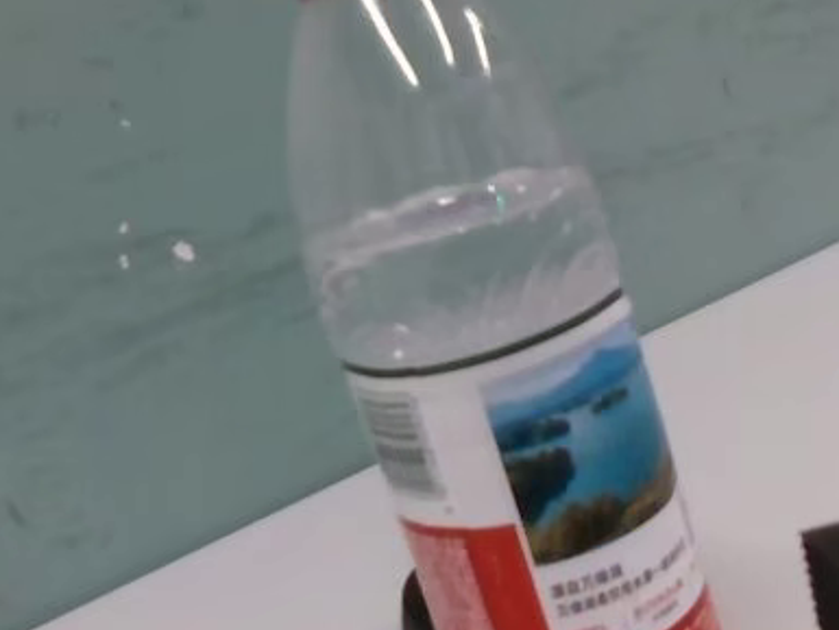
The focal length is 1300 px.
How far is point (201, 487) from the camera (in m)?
0.570
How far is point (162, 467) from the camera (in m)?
0.562
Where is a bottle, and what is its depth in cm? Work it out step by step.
Location: (458, 253)
Edge pixels: (334, 346), (614, 263)
Apparent span = sqrt((614 - 334)**2 + (346 - 263)**2) = 292 px
Real span ~ 6.0 cm
Distance = focal length * real span / apparent span = 1300 * 6.0 / 292 = 26.7 cm
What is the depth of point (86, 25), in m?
0.524
